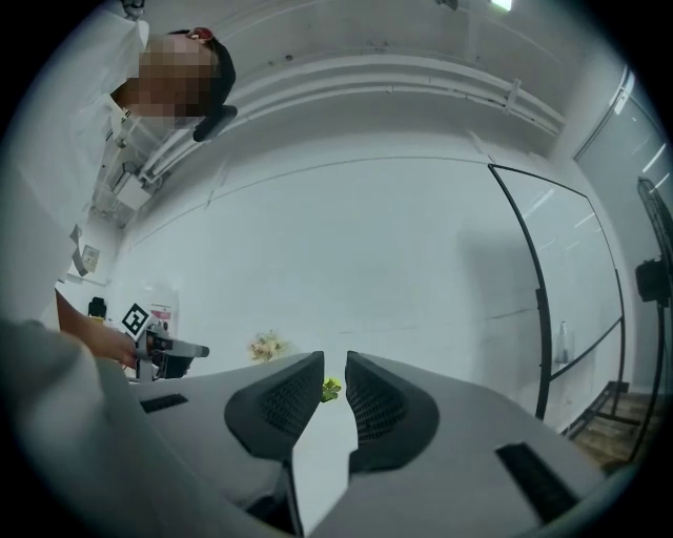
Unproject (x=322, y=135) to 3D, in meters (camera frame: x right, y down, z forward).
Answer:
(-0.121, -1.269, 1.205)

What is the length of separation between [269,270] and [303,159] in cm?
95.0

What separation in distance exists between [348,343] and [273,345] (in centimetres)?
32.2

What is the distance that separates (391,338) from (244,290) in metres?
0.811

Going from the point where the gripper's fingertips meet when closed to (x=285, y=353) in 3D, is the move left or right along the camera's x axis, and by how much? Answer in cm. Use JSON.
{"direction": "left", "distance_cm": 23.0}

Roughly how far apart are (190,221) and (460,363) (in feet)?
7.435

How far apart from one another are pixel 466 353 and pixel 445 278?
14.32 inches

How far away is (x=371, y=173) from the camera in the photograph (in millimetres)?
933

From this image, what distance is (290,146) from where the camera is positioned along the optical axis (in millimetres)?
1224

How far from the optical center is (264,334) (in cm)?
64.0

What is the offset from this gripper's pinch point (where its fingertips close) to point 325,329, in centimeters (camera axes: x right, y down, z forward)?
(-3.8, 21.6, 59.0)

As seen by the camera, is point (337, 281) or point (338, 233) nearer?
point (337, 281)

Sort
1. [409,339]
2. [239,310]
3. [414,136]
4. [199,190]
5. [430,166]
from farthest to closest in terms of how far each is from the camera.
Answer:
[199,190]
[414,136]
[430,166]
[239,310]
[409,339]

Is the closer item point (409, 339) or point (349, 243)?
point (409, 339)

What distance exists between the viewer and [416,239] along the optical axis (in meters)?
0.748

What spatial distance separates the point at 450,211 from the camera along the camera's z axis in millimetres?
759

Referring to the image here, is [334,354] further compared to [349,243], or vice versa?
[349,243]

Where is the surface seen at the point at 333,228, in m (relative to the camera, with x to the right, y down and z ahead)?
(-0.008, -0.232, 0.849)

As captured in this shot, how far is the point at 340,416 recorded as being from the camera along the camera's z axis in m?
0.462

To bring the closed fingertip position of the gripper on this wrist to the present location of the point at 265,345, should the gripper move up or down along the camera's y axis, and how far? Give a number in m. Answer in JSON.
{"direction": "down", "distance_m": 0.256}

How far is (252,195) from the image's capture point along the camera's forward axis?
42.44 inches

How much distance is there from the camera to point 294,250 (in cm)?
84.9

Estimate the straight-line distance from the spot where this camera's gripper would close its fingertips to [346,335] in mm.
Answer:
615

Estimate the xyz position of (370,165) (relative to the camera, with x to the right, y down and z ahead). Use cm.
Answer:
(24.5, -72.9, 96.1)

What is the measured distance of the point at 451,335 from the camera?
58.5 cm

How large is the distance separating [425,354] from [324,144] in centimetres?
162.6

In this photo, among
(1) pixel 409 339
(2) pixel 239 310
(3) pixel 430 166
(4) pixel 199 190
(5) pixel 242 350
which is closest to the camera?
(1) pixel 409 339
